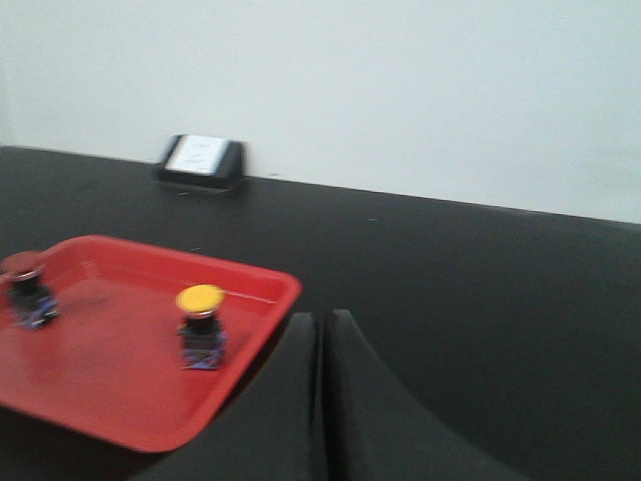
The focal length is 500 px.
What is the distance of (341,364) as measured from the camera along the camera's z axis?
0.302ft

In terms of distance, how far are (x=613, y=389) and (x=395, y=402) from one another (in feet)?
1.630

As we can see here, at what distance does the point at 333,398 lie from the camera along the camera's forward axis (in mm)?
99

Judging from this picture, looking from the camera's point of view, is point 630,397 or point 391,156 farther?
point 391,156

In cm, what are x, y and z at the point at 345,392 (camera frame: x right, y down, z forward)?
(0.4, 2.5, 8.4)

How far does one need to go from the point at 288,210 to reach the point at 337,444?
29.49 inches

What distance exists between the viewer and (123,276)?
2.071 ft

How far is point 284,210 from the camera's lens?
83.3 centimetres

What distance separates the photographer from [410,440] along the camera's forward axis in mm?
69

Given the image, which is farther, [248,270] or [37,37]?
[37,37]

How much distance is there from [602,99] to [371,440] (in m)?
0.839

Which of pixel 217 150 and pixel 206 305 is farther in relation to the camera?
pixel 217 150

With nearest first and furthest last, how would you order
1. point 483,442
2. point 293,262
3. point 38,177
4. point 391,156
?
point 483,442 < point 293,262 < point 391,156 < point 38,177

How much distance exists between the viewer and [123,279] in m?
0.627

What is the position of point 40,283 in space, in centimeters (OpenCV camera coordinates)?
(-29.1, 4.5, 52.5)

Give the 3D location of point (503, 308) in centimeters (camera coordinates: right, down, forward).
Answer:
(21.8, 8.1, 59.7)

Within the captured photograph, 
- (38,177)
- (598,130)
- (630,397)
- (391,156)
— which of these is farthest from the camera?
(38,177)

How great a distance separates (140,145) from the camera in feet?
3.357

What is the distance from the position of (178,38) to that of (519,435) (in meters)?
0.828

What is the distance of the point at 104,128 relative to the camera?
1030 millimetres

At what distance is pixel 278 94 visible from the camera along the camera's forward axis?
0.892m

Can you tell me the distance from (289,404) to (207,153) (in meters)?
0.896

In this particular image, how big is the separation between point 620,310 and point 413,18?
0.510 m
